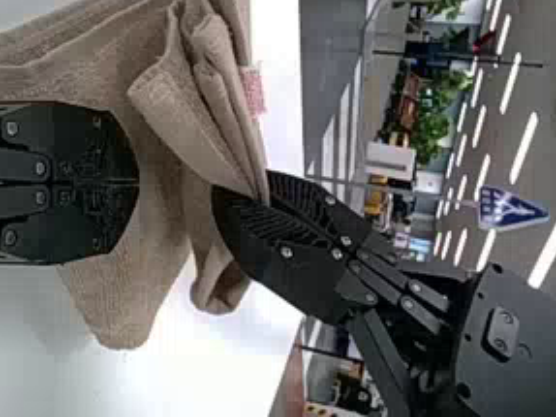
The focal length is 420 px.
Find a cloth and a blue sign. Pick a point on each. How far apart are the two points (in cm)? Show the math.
Cloth: pixel (138, 53), depth ≈ 19.4 cm
Blue sign: pixel (508, 212), depth ≈ 312.5 cm
Difference across the image ≈ 180.6 cm
Depth difference = 312.5 - 19.4 = 293.1 cm
Straight-line distance = √(difference across the image² + depth difference²) = √(180.6² + 293.1²) = 344.3 cm
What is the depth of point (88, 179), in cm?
15.3
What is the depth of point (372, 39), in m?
6.66
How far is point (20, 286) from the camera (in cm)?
19.6
